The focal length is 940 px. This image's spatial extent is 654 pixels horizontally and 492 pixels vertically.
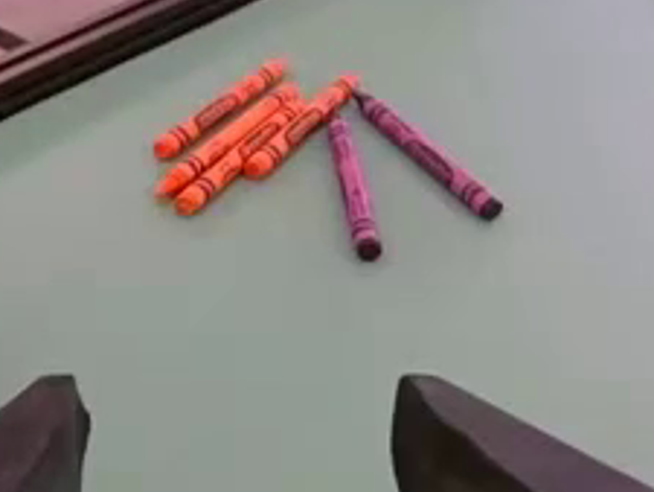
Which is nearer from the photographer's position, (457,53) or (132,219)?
(132,219)

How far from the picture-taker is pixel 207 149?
35.6 centimetres

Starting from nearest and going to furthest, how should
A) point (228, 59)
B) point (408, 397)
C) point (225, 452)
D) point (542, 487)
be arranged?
1. point (542, 487)
2. point (408, 397)
3. point (225, 452)
4. point (228, 59)

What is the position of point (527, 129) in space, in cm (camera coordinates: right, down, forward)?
(7.8, -4.7, 40.2)

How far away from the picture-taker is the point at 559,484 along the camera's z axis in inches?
3.20

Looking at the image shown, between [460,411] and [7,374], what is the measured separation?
0.668ft

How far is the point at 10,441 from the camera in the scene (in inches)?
3.26

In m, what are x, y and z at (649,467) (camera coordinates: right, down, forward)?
(0.084, 0.059, 0.270)

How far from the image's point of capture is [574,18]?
486mm

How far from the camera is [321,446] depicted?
0.861 ft

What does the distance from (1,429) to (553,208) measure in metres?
0.30

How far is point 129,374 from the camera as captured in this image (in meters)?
0.28

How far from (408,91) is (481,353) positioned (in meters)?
0.16

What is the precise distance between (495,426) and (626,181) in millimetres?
302

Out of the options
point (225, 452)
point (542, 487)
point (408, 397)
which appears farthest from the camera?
point (225, 452)

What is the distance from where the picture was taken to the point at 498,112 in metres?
0.41

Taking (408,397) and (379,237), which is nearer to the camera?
(408,397)

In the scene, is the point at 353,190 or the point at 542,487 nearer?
the point at 542,487

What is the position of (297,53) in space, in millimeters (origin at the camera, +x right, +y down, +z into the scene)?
(-15, -88, 438)

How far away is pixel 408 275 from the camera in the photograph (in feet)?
1.06

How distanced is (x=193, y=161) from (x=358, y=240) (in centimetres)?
7.1

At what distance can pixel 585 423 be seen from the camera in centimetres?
28.0
